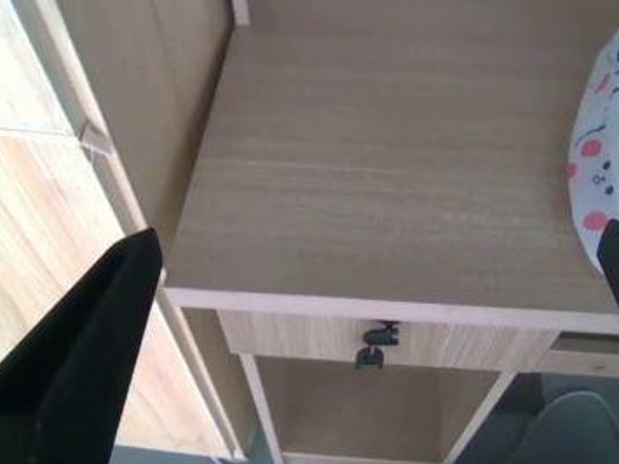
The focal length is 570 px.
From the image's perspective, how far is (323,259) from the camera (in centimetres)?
44.7

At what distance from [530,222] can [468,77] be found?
0.184 metres

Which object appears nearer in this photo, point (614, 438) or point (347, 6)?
point (347, 6)

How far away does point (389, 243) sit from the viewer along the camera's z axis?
45.6 cm

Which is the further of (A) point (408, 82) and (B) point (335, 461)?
(B) point (335, 461)

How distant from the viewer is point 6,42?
324mm

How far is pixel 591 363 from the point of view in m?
0.522

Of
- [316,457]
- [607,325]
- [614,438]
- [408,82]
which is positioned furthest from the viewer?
[614,438]

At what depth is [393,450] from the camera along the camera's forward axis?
3.057ft

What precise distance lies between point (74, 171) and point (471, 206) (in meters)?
0.304

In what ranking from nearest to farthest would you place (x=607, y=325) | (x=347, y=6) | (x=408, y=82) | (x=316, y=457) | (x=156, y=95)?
(x=607, y=325) → (x=156, y=95) → (x=408, y=82) → (x=347, y=6) → (x=316, y=457)

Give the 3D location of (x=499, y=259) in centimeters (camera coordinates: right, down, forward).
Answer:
(14.6, 2.2, 44.6)

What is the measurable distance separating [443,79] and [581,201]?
0.201 m

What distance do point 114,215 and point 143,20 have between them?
14.4 centimetres

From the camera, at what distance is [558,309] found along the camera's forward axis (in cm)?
41.8

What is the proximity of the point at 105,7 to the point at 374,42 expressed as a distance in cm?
31.2

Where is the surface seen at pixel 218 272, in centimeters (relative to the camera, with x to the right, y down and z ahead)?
(-6.9, 3.2, 44.2)

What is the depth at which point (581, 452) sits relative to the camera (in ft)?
3.376

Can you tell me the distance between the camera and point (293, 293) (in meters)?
0.428

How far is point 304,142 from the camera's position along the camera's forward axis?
52.5 cm

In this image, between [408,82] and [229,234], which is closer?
[229,234]

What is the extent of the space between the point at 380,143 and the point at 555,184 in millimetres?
153

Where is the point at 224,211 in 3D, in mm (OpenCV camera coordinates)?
(-70, -15, 477)
